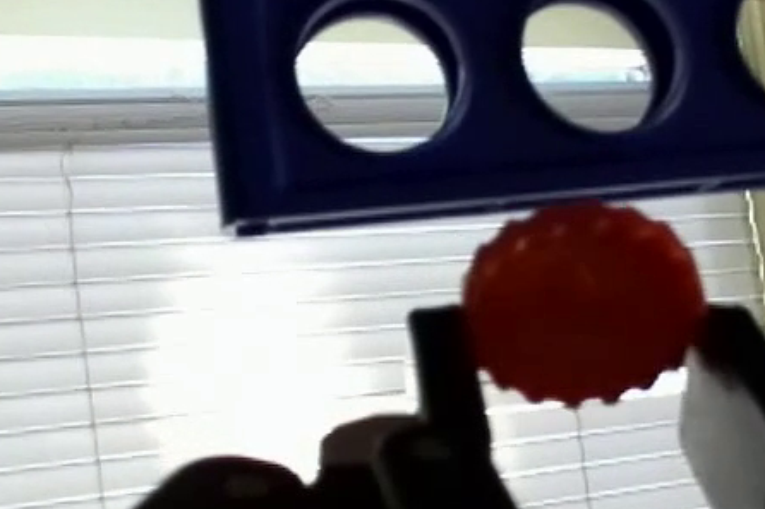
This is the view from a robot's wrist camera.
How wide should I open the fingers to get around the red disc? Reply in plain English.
2.9 centimetres

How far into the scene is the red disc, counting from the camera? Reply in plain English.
Roughly 15.5 centimetres from the viewpoint.

